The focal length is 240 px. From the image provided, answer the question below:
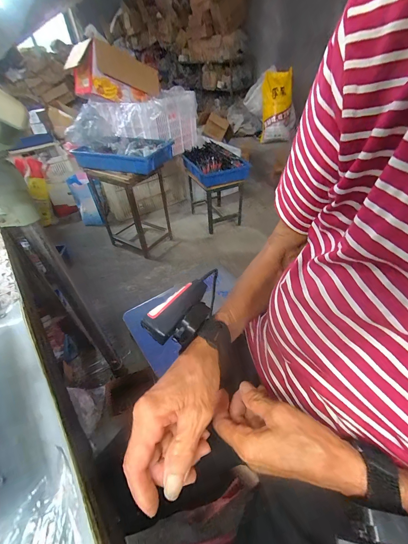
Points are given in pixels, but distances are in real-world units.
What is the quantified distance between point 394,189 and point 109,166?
1220 mm

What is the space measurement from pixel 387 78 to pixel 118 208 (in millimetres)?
1727

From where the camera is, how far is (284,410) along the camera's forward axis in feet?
0.673

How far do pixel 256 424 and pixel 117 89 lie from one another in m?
1.788

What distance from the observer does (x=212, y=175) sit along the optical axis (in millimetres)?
1333

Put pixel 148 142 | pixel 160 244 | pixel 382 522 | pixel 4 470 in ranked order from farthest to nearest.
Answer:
1. pixel 160 244
2. pixel 148 142
3. pixel 4 470
4. pixel 382 522

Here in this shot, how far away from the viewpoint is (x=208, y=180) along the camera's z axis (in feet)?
4.381

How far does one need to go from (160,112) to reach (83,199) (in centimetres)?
74.0

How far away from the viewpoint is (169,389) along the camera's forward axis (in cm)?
18.9

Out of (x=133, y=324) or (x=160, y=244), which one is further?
(x=160, y=244)

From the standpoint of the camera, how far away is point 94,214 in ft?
5.524

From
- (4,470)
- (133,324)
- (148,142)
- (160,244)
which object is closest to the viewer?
(4,470)

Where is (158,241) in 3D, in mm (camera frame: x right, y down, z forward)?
(-268, -179, 1468)

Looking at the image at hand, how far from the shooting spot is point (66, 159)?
1882mm

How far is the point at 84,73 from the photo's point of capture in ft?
4.443

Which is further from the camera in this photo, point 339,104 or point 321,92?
point 321,92

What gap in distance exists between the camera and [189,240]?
4.905 ft

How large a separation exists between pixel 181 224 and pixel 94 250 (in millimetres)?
561

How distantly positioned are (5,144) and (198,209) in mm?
1509

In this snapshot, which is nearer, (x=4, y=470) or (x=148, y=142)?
(x=4, y=470)

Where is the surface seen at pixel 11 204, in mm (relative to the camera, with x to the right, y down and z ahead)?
(-320, -110, 414)

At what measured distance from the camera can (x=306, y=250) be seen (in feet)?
0.833

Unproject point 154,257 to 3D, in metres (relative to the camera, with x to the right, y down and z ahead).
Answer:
(-0.282, -0.076, 1.407)
